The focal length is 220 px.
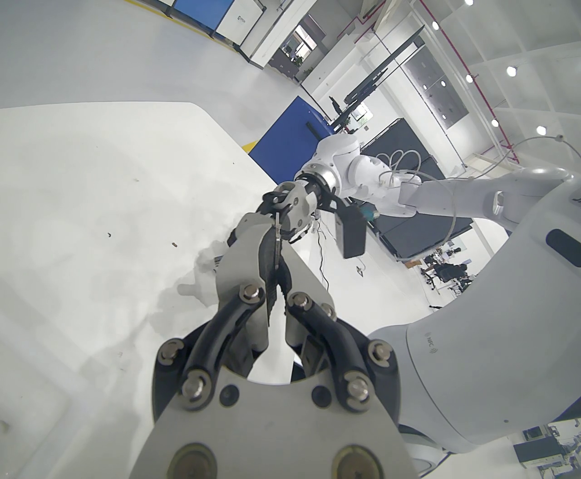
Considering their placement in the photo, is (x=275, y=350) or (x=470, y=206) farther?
(x=470, y=206)

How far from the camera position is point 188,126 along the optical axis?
1.950 ft

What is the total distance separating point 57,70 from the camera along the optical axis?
115.3cm

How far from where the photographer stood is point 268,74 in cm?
548.3

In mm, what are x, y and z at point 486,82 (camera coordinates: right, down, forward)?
(5054, -3893, 4706)

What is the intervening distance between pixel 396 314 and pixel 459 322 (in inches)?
118.29

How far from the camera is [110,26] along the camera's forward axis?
184.1cm

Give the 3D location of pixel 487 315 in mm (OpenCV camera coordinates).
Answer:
(308, 106, 300)

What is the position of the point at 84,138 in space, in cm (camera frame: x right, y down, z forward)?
(-31.8, -17.2, 33.6)

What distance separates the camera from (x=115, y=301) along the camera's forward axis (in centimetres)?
24.8

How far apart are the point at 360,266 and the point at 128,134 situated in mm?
2943

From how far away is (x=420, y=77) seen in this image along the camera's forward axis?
17.369 ft

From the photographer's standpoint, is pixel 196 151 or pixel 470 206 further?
pixel 196 151

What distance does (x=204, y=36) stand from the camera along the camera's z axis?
3839 millimetres

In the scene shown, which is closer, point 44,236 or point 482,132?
point 44,236

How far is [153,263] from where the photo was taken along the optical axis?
12.10 inches

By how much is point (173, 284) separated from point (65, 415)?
0.174 metres

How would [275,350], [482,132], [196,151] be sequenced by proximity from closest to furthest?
[275,350], [196,151], [482,132]

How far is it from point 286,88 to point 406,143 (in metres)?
3.915

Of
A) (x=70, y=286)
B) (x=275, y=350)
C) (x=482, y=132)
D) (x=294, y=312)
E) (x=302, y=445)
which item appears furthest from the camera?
(x=482, y=132)

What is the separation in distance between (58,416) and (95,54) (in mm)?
2374

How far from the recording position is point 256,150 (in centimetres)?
126.2

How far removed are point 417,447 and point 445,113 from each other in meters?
7.802
